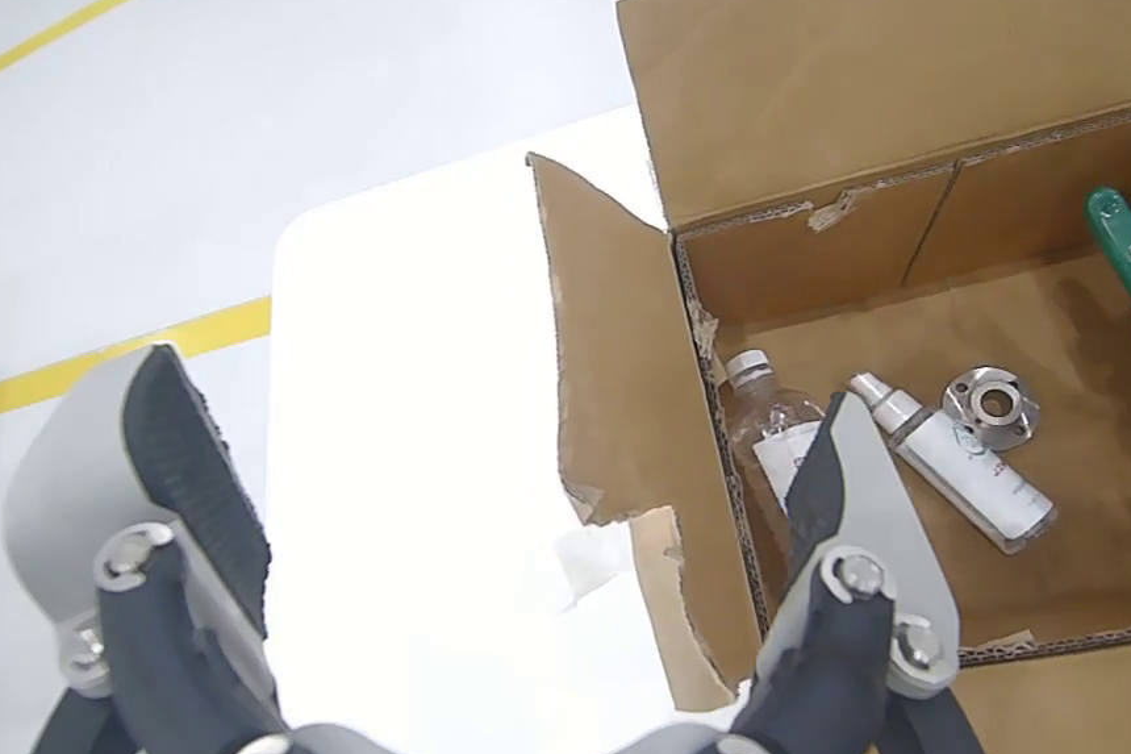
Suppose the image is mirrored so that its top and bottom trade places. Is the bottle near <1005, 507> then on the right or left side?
Right.
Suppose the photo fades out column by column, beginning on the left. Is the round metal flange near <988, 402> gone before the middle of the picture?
No.
